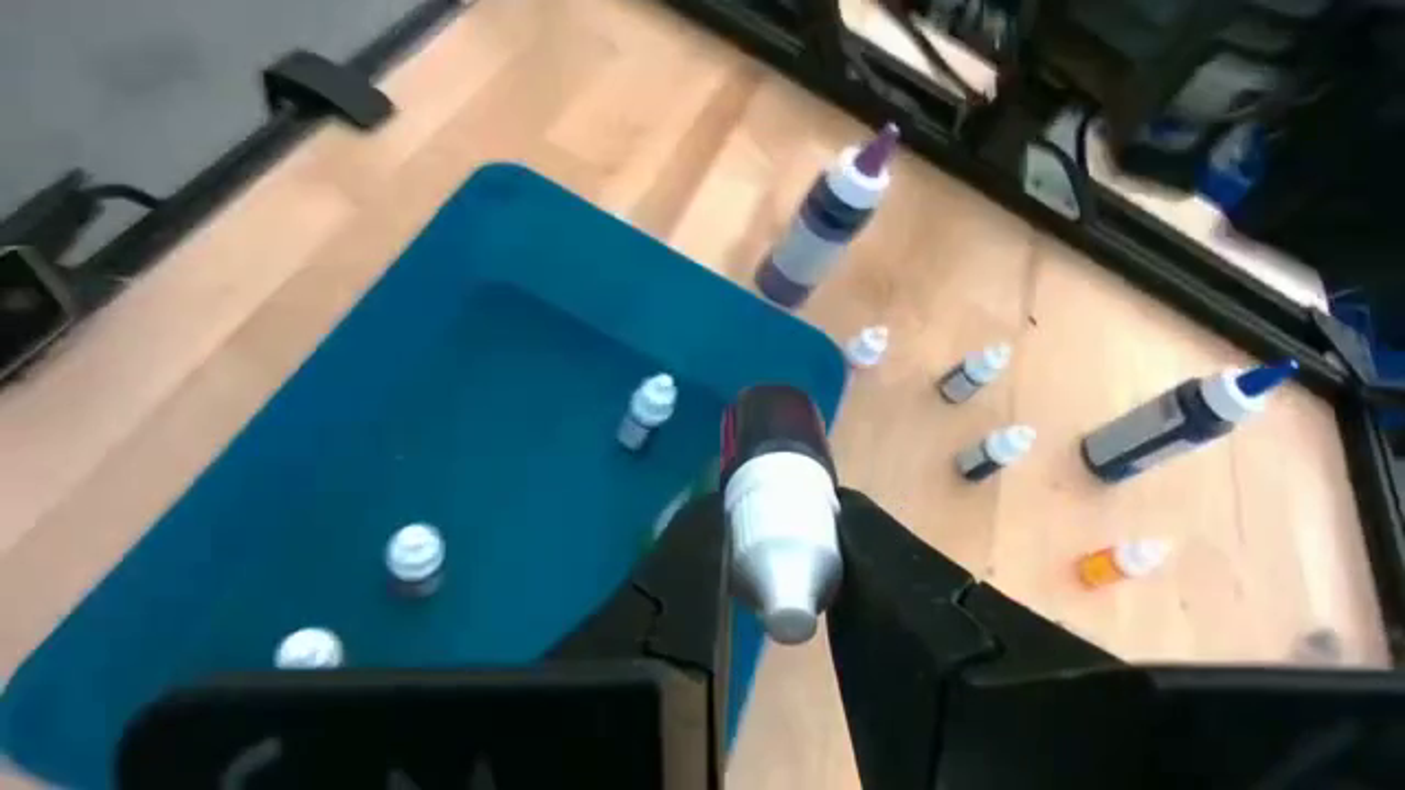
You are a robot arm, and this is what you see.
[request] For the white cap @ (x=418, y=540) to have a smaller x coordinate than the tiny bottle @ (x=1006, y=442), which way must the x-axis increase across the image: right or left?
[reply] Right.
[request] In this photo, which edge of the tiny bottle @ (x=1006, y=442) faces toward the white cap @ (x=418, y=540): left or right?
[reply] Left.
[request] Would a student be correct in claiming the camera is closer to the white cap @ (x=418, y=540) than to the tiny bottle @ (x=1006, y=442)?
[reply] Yes.
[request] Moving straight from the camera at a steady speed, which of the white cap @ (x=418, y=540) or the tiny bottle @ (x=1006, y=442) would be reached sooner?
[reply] The white cap.
